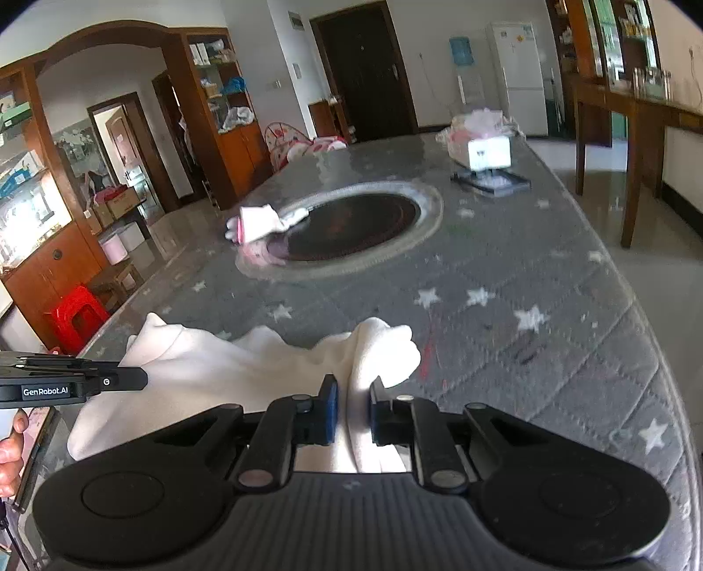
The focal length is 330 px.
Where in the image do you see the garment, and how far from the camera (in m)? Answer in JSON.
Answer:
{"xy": [198, 374], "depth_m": 0.217}

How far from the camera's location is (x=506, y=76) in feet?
8.922

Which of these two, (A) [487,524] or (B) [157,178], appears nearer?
(A) [487,524]

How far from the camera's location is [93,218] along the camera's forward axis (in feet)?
9.602

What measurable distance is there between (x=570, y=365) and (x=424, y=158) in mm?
594

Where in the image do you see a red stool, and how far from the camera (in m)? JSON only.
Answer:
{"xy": [77, 314], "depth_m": 1.372}

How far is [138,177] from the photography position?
12.585 ft

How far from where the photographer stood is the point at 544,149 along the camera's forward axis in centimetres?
268.1

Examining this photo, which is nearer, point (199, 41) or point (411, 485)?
point (411, 485)

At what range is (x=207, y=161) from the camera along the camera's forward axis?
3056 millimetres

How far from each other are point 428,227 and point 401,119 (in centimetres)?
430.2

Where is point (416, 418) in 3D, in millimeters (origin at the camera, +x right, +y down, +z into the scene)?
(17, 30, 80)

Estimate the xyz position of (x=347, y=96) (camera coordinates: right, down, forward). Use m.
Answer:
(-0.045, -2.884, 3.897)

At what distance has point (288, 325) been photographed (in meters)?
0.310

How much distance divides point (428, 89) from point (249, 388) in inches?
175.93

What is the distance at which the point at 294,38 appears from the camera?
3.010 meters

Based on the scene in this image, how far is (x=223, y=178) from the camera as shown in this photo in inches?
124.53

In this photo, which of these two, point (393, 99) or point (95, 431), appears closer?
point (95, 431)

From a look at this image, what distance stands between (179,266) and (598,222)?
2.050 metres
